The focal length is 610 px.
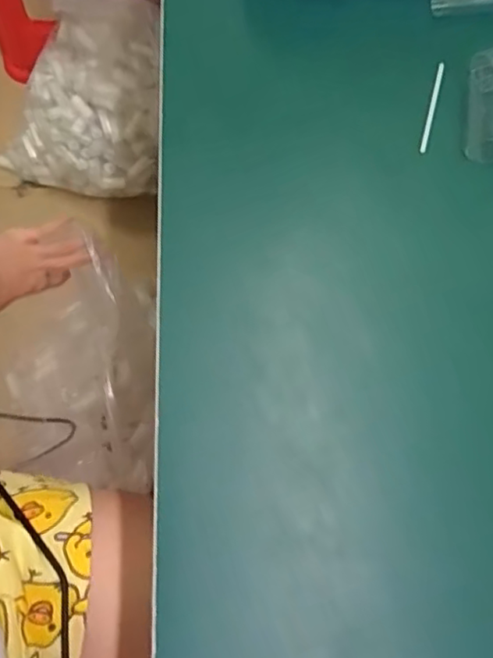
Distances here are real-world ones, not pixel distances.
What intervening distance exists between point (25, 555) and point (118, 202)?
81.2cm

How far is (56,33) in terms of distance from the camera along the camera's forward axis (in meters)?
1.046

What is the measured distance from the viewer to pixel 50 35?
1.046 m

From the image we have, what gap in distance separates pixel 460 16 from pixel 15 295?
1.507ft

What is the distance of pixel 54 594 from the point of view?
17.24 inches

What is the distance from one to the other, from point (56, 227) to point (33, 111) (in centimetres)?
52.2

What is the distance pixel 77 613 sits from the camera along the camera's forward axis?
1.428ft

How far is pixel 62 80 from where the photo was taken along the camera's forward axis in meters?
0.988

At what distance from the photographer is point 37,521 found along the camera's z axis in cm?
46.4

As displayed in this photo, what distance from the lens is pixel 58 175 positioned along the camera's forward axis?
3.542 ft

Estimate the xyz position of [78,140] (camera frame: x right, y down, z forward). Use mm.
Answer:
(-281, -314, 994)

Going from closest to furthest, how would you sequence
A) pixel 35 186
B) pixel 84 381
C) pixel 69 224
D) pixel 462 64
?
pixel 462 64 < pixel 69 224 < pixel 84 381 < pixel 35 186

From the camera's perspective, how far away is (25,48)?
1.133 metres

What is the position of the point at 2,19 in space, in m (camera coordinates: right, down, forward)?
(-0.465, -0.589, 1.123)

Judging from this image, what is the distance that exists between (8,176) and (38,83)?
20.4cm

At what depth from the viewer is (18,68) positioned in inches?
46.96

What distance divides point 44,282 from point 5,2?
0.740 meters

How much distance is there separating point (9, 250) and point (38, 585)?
1.020ft

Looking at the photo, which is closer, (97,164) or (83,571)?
(83,571)

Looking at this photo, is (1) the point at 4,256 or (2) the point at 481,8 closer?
(2) the point at 481,8

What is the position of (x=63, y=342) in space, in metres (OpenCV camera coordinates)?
(-0.265, 0.019, 0.869)

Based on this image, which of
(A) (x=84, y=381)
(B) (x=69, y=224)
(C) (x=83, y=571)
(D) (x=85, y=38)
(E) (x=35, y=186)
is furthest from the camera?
(E) (x=35, y=186)

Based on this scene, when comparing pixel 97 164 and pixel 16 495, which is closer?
pixel 16 495
